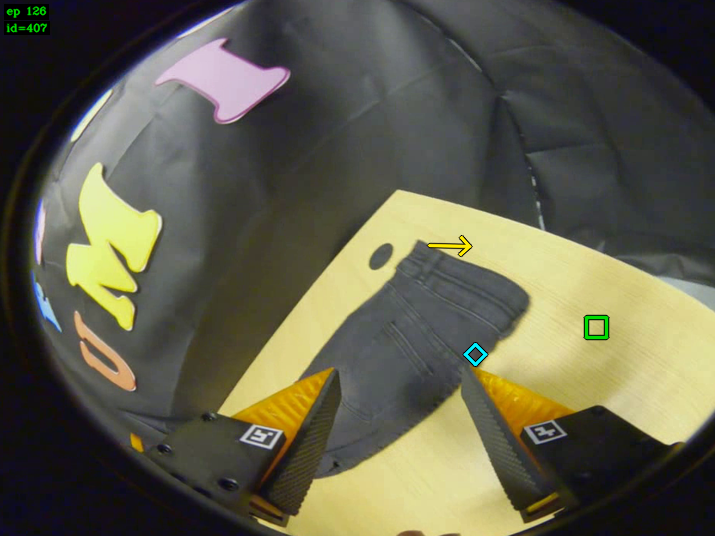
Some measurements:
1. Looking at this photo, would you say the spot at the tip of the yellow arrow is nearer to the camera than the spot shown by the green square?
No.
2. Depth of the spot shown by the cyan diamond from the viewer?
About 188 millimetres.
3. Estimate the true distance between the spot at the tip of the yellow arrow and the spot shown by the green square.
About 195 millimetres.
